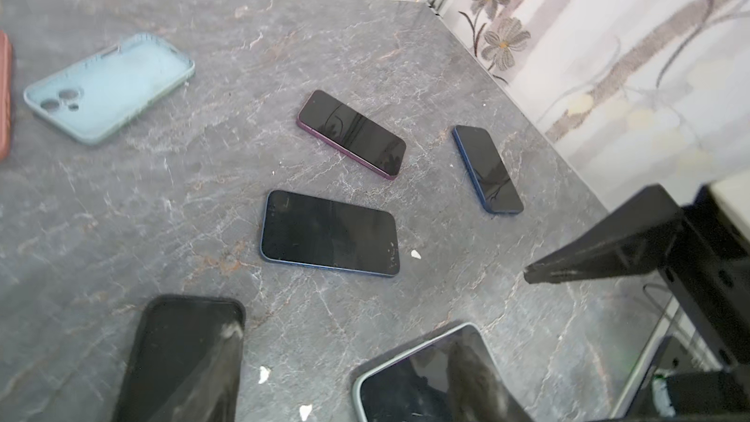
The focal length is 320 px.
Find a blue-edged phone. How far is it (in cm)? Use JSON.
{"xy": [495, 190], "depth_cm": 45.7}
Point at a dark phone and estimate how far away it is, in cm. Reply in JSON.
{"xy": [317, 231], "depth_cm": 31.9}
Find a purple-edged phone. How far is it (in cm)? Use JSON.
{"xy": [326, 118], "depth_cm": 41.1}
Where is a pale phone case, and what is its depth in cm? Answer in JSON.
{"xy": [100, 92], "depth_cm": 32.1}
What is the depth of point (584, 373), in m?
0.352
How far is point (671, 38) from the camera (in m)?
0.517
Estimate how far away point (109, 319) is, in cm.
23.0
